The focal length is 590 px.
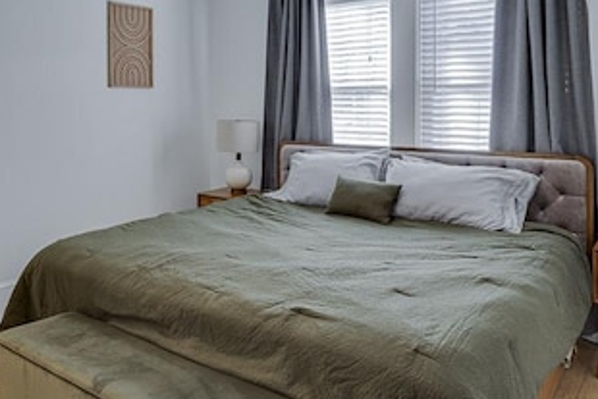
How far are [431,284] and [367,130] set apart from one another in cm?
224

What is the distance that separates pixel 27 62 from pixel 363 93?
2339 millimetres

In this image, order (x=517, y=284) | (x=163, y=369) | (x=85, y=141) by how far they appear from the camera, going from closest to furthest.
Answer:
(x=163, y=369) < (x=517, y=284) < (x=85, y=141)

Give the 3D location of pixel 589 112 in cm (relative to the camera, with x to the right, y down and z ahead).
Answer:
(159, -50, 346)

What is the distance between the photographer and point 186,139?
4949mm

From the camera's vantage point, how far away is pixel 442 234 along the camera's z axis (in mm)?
3146

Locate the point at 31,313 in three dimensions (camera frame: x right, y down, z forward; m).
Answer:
(-1.22, 0.51, 2.66)

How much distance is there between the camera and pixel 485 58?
12.5ft

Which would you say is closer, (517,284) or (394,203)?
(517,284)

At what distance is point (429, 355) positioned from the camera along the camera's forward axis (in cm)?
171

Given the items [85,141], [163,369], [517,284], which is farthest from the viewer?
[85,141]

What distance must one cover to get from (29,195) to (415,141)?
259 cm

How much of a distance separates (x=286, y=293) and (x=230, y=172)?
253cm

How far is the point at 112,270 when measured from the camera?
2340 millimetres

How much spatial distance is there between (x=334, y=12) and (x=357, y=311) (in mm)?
2967

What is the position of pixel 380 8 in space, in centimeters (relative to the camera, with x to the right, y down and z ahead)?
(58, -136, 416)

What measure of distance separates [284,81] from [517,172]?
182 centimetres

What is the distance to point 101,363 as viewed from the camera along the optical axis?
1.95m

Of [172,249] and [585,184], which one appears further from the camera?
[585,184]

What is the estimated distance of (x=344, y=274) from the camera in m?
2.37

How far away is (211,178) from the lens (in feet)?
17.1

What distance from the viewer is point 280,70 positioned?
4506 mm

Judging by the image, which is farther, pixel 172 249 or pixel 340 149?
pixel 340 149
